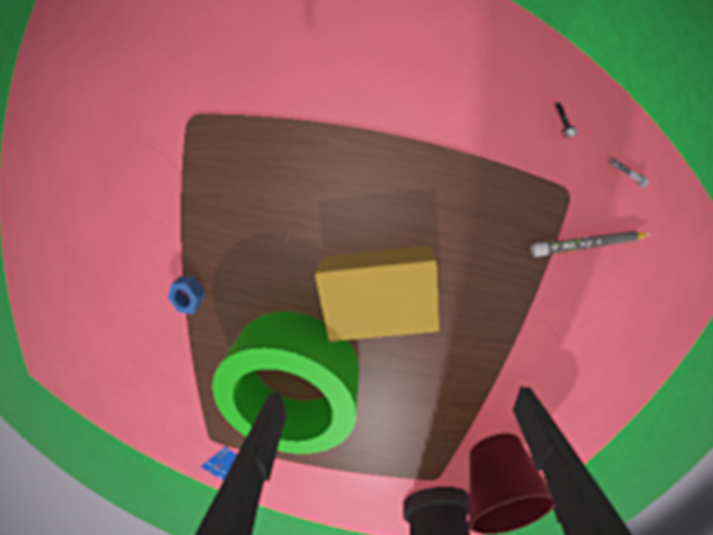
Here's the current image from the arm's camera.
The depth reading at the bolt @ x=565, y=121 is 17 cm.
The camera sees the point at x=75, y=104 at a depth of 19 cm.
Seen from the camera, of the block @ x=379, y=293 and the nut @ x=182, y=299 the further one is the nut.
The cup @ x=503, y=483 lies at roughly 22 cm from the camera.
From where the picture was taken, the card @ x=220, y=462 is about 33 cm away.
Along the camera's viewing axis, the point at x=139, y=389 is 29 cm out.
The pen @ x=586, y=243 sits 19 cm from the camera.
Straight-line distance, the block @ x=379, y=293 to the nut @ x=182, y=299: 16 cm.
